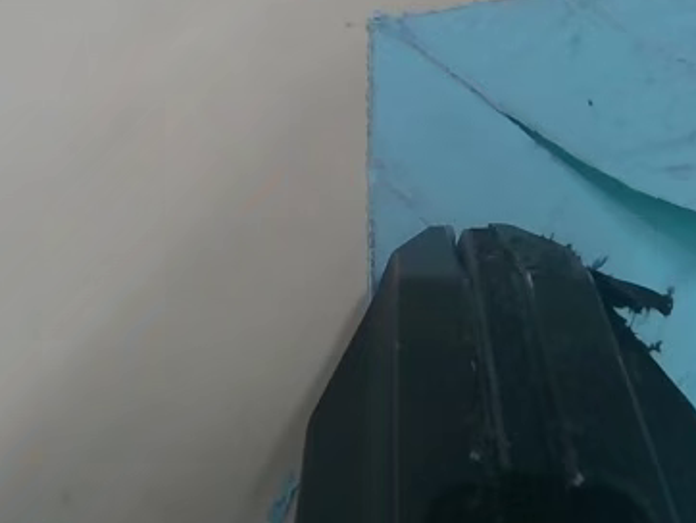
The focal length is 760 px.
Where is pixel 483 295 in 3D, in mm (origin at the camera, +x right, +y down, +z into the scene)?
(13, 3, 71)

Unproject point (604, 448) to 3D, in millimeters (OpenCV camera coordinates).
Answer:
(20, 15, 59)

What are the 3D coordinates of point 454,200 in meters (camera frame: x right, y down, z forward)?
(0.014, -0.008, 0.098)

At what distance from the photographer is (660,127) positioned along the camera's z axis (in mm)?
99

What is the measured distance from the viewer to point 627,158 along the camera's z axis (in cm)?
10.0

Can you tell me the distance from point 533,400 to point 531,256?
0.064 feet

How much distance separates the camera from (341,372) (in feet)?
0.255

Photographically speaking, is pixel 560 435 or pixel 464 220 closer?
pixel 560 435

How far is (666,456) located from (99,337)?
7.9cm

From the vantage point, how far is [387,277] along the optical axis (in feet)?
0.262

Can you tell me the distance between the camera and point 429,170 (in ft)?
0.325

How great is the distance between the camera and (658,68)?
10.0 centimetres

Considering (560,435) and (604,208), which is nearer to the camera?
(560,435)

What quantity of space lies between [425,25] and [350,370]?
5.4 centimetres

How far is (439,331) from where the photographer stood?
6.7 cm

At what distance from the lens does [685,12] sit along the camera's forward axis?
0.328ft

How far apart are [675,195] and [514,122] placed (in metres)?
0.024

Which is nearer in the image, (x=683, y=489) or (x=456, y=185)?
(x=683, y=489)

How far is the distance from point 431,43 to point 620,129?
29mm

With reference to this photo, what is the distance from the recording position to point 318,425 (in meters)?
0.072
